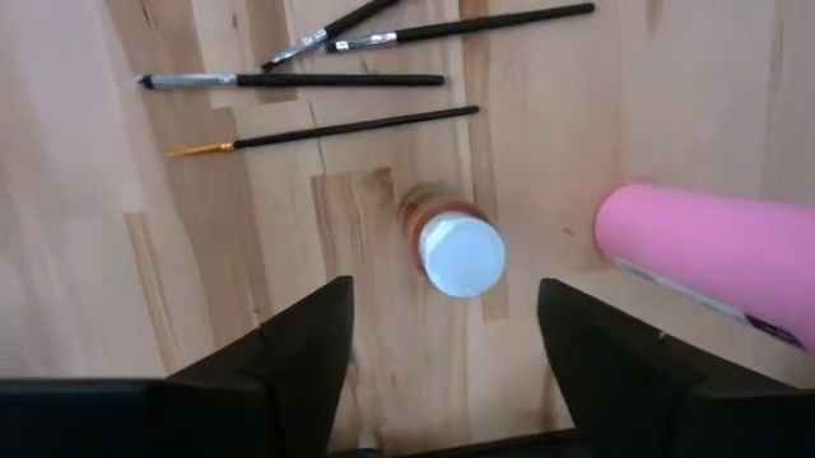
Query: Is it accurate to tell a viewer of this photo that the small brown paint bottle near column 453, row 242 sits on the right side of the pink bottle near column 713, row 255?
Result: no
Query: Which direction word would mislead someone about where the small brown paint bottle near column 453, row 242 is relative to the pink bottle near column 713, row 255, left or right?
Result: right
